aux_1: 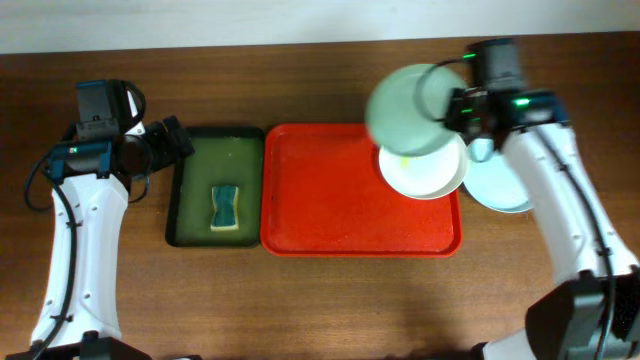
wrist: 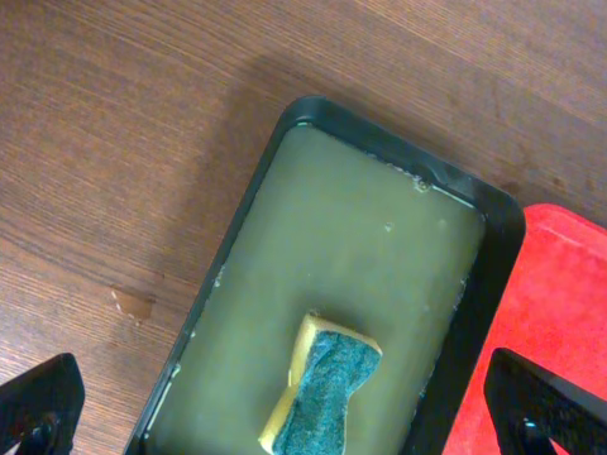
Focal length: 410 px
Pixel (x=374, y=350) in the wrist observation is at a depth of 10.9 inches.
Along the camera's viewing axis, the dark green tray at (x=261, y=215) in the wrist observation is 11.6 inches out.
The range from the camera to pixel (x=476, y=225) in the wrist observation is 12.9 inches.
